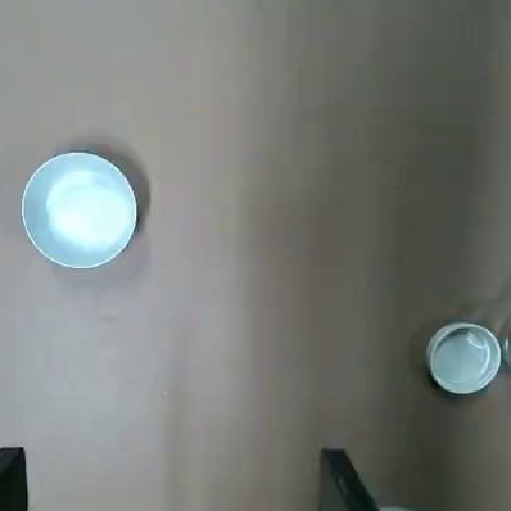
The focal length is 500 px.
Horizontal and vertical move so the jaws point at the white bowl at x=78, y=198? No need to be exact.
Translate 136mm to the left and 106mm up.
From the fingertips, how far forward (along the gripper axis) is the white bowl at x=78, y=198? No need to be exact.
Still 413mm.
